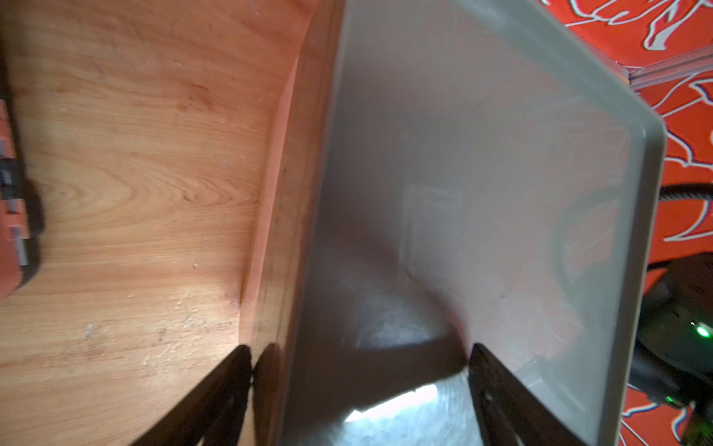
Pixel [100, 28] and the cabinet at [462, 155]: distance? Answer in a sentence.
The real-world distance between pixel [100, 28] and the cabinet at [462, 155] is approximately 283 mm.
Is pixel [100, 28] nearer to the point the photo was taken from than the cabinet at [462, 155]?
No
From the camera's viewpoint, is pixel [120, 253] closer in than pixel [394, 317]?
No
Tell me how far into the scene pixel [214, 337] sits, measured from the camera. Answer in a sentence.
Along the camera's viewing axis, pixel [214, 337] is 243 mm out.
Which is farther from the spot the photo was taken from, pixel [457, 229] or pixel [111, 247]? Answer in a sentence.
Between pixel [457, 229] and pixel [111, 247], the greater distance from the camera belongs to pixel [111, 247].
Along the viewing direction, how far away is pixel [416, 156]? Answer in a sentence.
The distance from the camera to pixel [416, 156] comes out to 86 mm.
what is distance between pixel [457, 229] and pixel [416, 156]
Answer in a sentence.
A straight line from pixel [457, 229] to pixel [416, 156] would be 31 mm long.
